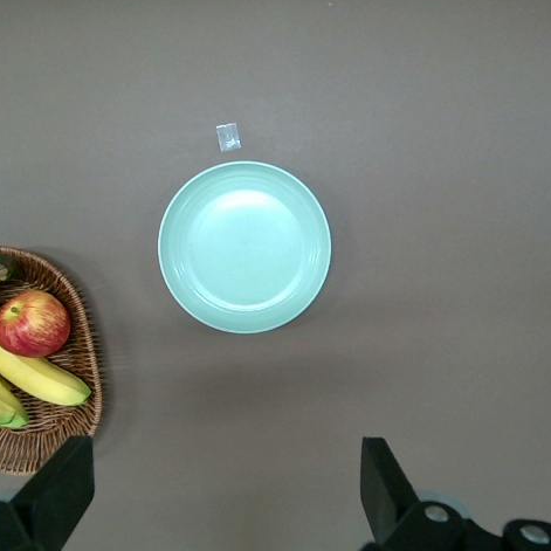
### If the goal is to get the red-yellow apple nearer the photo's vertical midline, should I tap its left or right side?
left

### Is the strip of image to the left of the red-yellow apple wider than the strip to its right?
no

